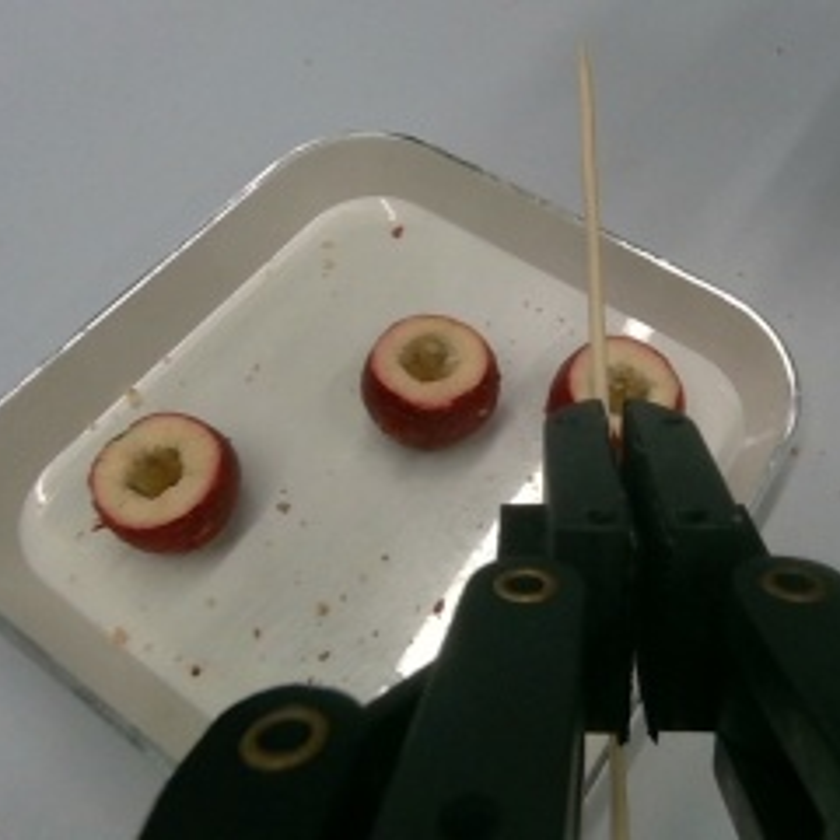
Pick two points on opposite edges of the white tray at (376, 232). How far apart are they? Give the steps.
Physical size ≈ 15.1 cm
Edges: (57, 666), (572, 218)
Apparent size = sqrt((572 - 57)^2 + (666 - 218)^2) = 683 px
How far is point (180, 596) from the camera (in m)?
0.16
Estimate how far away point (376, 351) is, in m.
0.17
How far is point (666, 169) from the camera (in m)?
0.23
